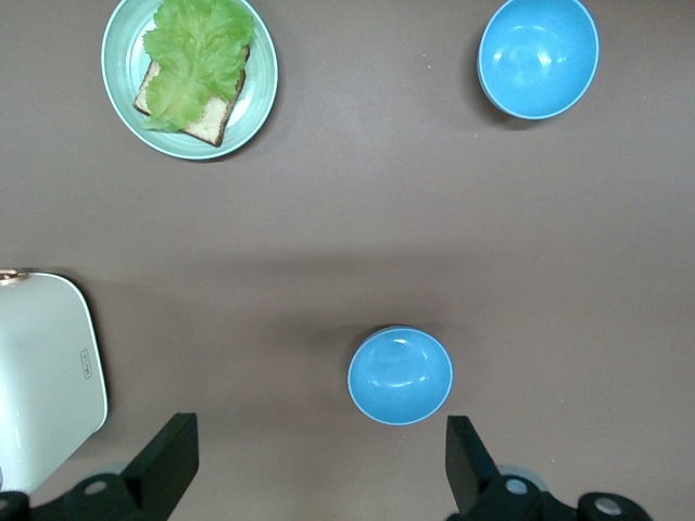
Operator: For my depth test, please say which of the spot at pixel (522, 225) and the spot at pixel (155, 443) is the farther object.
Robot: The spot at pixel (522, 225).
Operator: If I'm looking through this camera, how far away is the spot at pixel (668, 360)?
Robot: 0.597 m.
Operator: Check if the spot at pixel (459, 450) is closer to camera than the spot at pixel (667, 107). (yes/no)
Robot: Yes.
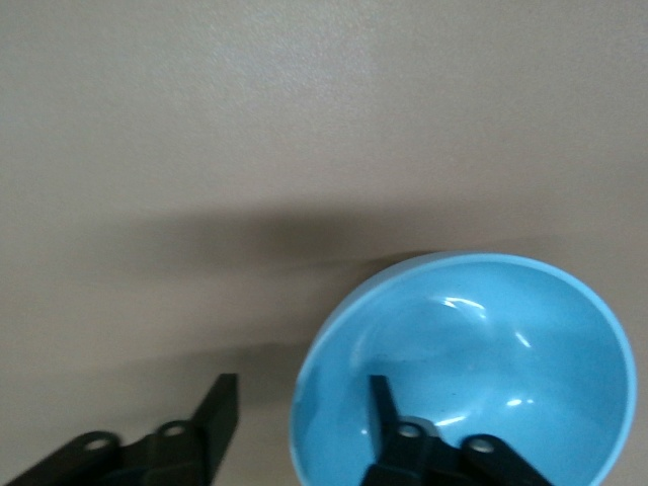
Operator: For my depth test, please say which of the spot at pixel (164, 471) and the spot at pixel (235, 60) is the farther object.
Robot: The spot at pixel (235, 60).
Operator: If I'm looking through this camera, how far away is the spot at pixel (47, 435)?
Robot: 0.195 m.
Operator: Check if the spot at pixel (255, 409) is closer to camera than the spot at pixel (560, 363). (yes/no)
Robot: No.
